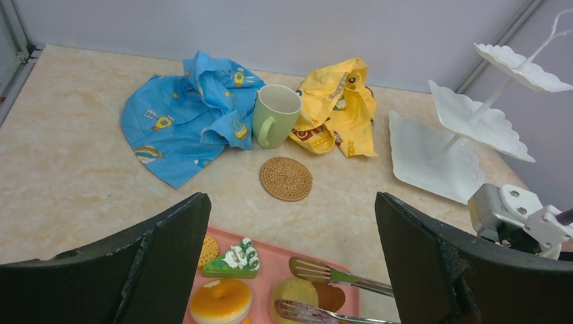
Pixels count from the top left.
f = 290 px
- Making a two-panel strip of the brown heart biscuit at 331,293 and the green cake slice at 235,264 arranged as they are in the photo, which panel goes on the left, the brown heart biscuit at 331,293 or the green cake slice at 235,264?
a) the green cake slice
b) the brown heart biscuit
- a)
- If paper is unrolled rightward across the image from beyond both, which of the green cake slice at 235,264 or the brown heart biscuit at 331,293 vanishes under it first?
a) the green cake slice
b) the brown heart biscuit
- a)
